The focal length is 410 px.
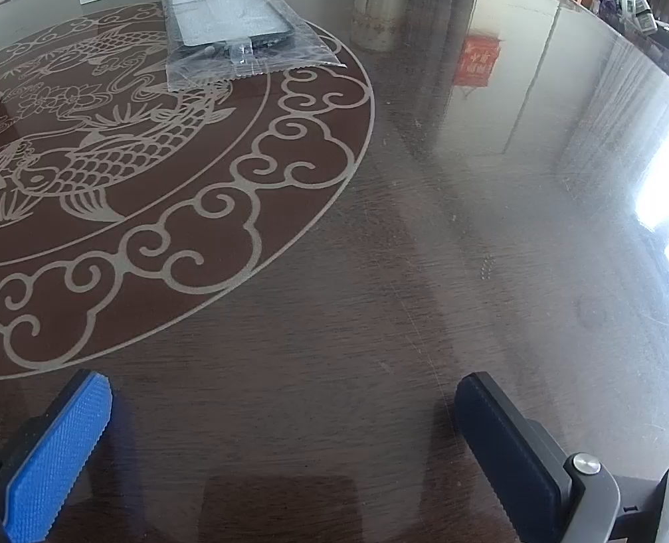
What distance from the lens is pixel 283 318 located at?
0.125m

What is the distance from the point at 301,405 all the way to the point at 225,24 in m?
0.236

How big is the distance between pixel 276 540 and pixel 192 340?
0.208 ft

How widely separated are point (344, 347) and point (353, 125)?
10.9 cm

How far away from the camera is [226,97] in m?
0.189

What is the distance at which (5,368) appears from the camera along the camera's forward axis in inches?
3.98

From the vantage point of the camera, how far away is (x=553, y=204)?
17.0 cm

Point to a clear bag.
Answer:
(237, 27)

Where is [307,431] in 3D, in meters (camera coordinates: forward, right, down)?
(0.106, -0.006, 0.044)

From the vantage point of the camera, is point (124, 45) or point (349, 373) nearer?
point (349, 373)

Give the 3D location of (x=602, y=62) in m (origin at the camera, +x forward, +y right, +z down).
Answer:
(0.309, 0.281, -0.204)

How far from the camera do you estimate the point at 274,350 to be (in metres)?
0.118

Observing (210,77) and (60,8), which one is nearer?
(210,77)

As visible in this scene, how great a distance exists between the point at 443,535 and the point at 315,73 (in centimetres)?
21.8

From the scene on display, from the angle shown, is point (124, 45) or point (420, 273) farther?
point (124, 45)

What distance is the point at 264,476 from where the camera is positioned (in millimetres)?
98

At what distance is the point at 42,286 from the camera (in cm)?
12.0

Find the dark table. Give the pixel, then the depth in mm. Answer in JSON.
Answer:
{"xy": [473, 200], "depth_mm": 164}

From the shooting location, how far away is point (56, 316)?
4.51 inches
